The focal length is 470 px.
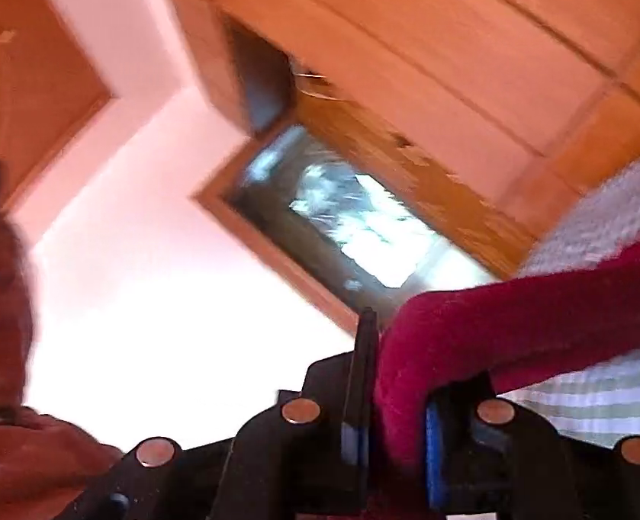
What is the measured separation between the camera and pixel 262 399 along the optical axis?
276.0 cm

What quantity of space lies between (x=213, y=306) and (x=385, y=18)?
2.222 meters

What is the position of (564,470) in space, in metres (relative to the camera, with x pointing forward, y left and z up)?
(0.060, -0.036, -0.034)

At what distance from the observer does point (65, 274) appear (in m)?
3.031

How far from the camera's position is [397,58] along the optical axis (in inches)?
46.38

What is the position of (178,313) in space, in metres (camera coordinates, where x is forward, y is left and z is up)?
(2.926, 0.912, -0.353)

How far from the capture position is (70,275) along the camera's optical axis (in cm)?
302.8

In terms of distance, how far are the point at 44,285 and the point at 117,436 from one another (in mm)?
1178

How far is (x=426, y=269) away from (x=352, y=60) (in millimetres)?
2158

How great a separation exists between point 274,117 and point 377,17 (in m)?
1.971

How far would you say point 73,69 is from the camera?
7.846ft

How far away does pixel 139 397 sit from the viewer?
2.818 m

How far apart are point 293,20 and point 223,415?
2.254 meters

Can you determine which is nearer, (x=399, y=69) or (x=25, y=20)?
(x=399, y=69)

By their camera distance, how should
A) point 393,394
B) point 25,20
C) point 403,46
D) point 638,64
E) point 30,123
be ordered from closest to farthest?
1. point 393,394
2. point 638,64
3. point 403,46
4. point 25,20
5. point 30,123

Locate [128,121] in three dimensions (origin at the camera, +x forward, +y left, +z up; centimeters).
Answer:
(309.5, 140.3, 94.5)

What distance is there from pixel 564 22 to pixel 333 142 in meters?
2.425

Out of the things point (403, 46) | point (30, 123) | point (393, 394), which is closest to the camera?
point (393, 394)

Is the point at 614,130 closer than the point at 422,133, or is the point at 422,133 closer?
the point at 614,130

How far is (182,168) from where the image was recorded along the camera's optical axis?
10.298 feet

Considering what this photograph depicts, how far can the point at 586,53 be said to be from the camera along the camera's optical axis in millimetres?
705

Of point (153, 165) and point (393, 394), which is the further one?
point (153, 165)

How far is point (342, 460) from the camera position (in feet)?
0.244
